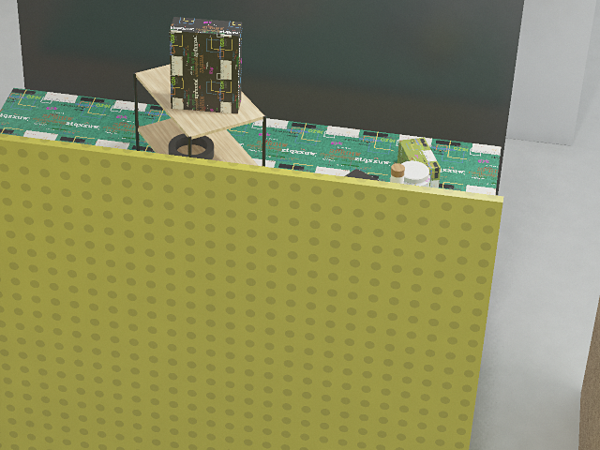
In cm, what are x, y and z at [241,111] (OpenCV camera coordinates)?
(-13.3, -25.8, 355.9)

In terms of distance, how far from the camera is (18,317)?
3399 mm

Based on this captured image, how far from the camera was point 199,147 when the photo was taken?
12.162 feet

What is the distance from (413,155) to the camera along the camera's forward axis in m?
3.863

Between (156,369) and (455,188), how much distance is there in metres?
0.927

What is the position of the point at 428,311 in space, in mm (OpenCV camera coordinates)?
(262, 176, 3196)

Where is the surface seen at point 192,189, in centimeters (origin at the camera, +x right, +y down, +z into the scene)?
(-21.3, -7.0, 310.9)

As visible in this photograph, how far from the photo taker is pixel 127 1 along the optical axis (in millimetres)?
4095

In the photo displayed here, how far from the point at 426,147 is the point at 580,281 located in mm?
1224

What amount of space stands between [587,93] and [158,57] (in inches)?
84.47

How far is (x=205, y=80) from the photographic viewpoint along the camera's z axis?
350.2 centimetres

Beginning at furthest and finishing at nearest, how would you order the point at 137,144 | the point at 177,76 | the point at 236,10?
1. the point at 236,10
2. the point at 137,144
3. the point at 177,76

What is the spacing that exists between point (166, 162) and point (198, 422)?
703 millimetres

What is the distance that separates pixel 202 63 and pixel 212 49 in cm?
4.5

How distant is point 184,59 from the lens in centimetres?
347.5

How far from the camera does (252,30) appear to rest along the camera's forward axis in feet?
13.398

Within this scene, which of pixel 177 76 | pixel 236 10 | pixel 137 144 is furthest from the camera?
pixel 236 10

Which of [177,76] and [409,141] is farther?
[409,141]

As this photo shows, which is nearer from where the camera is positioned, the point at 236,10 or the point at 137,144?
the point at 137,144

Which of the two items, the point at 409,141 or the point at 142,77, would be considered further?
the point at 409,141

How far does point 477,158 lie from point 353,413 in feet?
2.908

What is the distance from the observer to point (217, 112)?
3550mm

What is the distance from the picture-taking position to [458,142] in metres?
4.042
